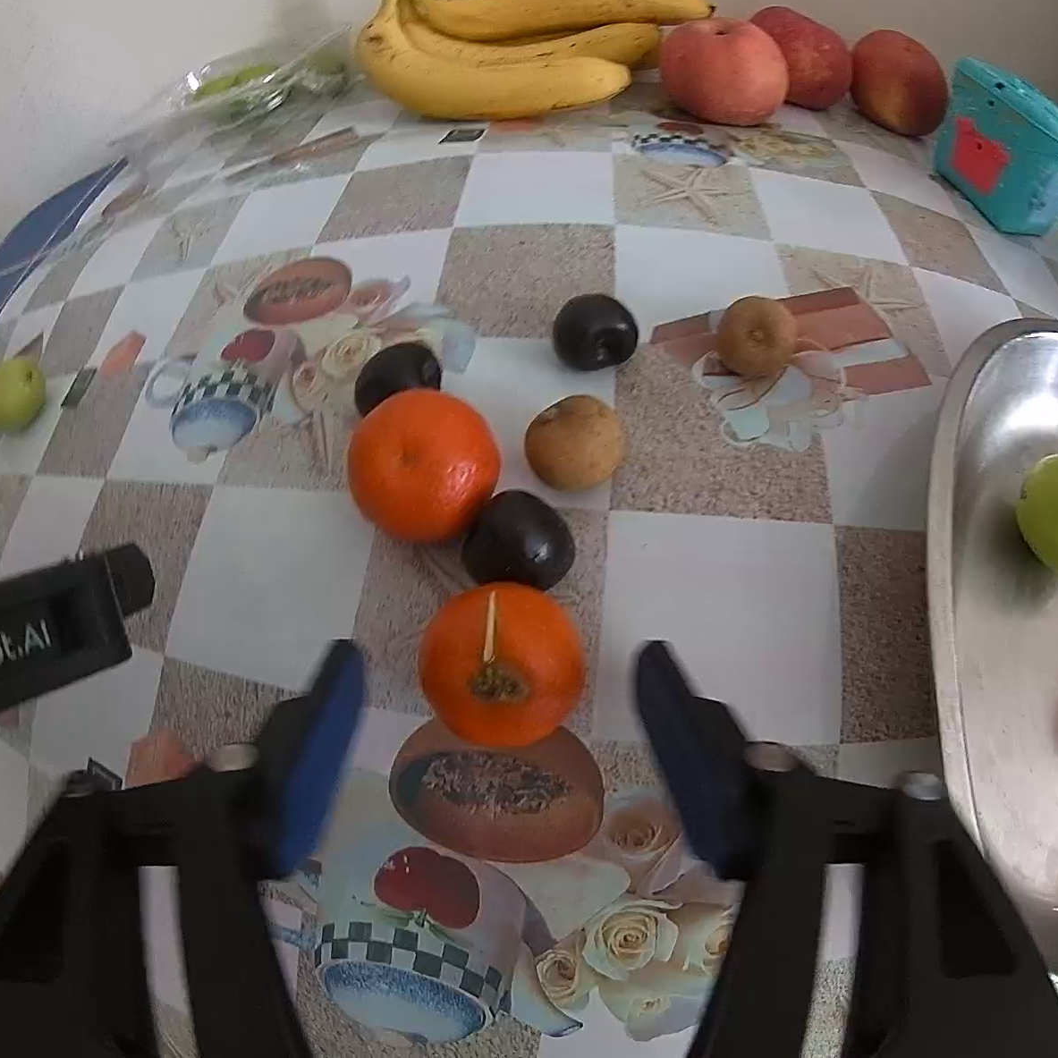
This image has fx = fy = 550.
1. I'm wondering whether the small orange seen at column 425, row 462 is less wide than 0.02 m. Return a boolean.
false
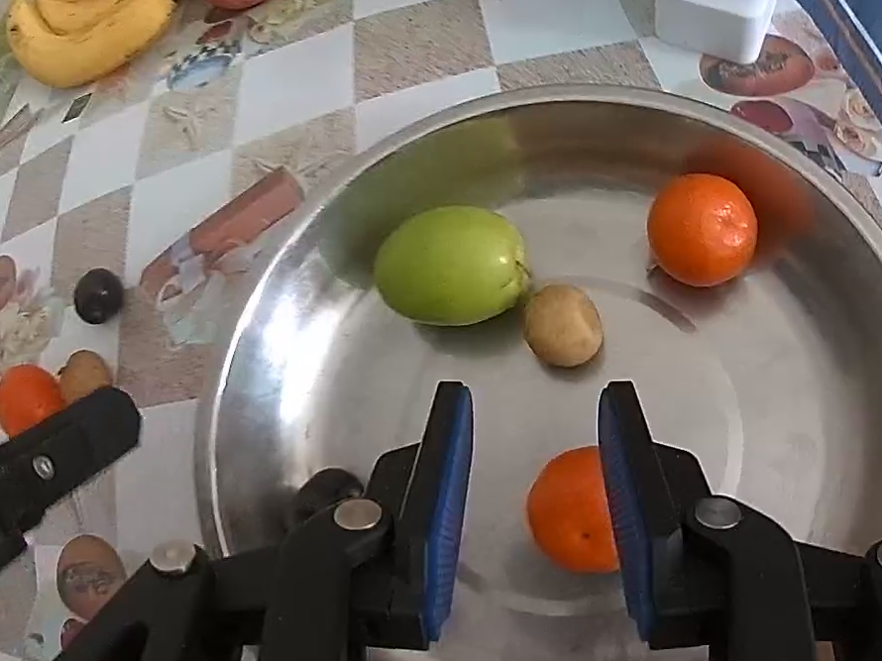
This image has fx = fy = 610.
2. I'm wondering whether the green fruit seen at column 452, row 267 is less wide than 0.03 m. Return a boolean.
false
